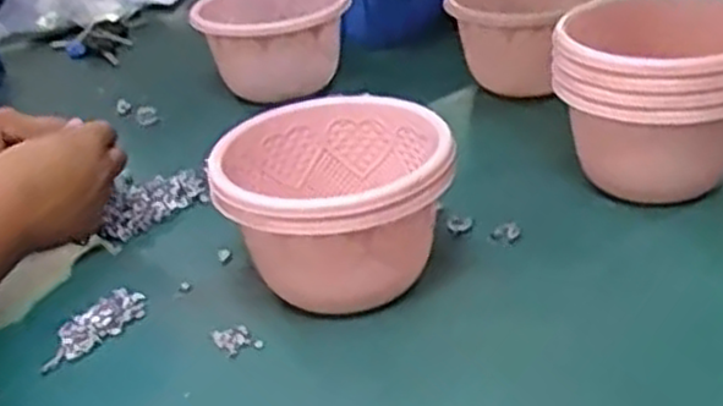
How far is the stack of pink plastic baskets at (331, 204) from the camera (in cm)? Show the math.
Endpoints: (206, 176), (454, 176)
True size ≈ 16.3 cm
Size in pixels = 454 − 206 = 248 px
Focal length ≈ 930 px
Distance from the camera = focal length × true size ÷ size in pixels = 930 × 16.3 ÷ 248 = 61.1 cm
